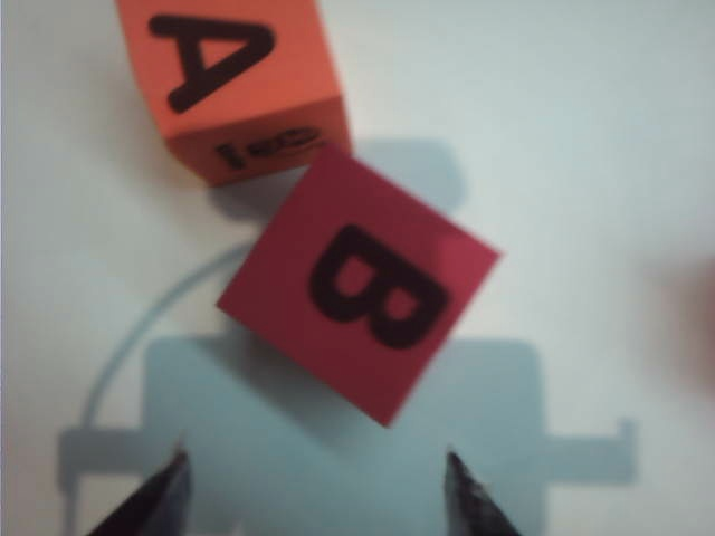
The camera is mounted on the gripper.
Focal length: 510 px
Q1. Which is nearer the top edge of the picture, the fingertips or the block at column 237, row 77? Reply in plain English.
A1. The block at column 237, row 77 is nearer the top of the picture than the fingertips.

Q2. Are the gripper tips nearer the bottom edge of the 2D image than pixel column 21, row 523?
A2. No.

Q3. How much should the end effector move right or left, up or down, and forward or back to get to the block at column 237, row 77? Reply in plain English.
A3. Approximately 24 millimetres to the left, 56 millimetres up and 70 millimetres forward.

